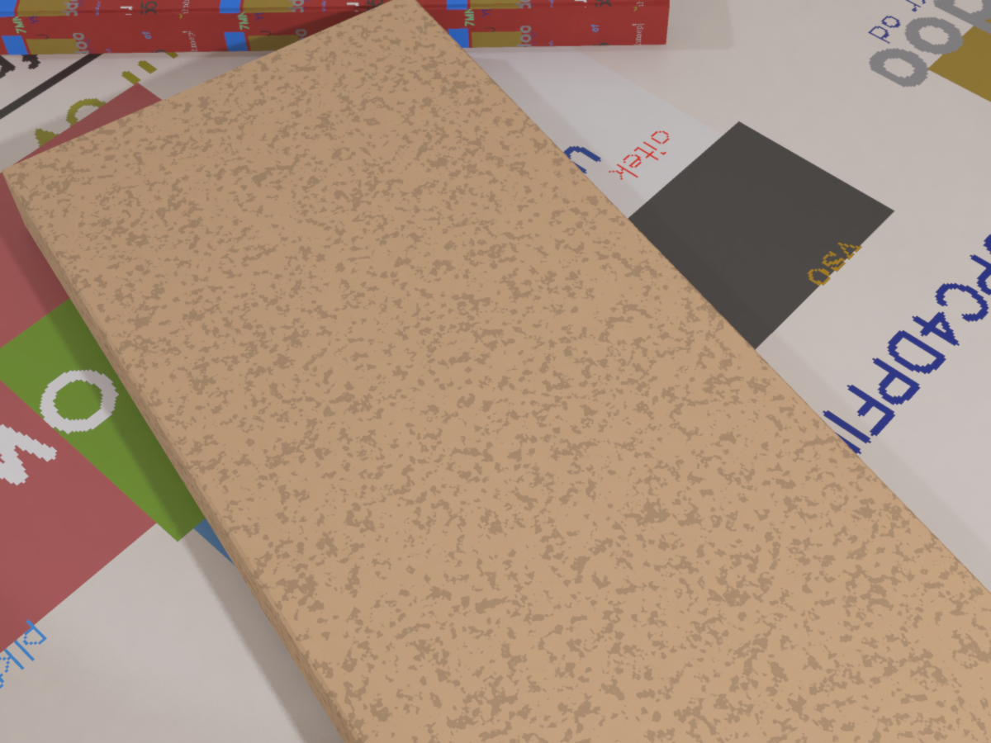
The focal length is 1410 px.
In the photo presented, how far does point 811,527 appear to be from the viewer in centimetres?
28.5

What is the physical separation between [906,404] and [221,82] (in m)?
0.191

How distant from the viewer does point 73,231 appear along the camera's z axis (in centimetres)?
33.7

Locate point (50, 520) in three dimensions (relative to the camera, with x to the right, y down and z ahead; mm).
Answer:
(-100, 33, 316)

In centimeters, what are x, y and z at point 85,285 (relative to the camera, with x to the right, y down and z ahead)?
(-9.5, -2.0, 32.7)

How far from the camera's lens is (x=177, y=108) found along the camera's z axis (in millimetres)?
362

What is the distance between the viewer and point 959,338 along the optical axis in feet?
1.116

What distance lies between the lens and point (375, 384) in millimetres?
309

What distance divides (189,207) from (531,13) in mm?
117

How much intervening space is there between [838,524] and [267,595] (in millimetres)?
116

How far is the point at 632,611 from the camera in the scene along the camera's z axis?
275 mm

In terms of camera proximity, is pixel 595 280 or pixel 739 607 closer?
pixel 739 607

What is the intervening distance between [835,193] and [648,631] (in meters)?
0.149

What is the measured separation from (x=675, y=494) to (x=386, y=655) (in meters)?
0.068

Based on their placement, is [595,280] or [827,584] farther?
[595,280]

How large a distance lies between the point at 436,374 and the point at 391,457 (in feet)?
0.077

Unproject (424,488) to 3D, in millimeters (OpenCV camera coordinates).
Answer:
(-15, 24, 293)

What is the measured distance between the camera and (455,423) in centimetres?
30.2

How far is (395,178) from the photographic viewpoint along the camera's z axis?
13.59 inches

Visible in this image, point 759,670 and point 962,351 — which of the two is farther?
point 962,351

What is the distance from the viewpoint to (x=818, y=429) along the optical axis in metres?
0.299

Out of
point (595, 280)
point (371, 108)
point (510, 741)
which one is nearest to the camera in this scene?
point (510, 741)

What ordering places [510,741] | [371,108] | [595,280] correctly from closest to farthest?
[510,741] → [595,280] → [371,108]
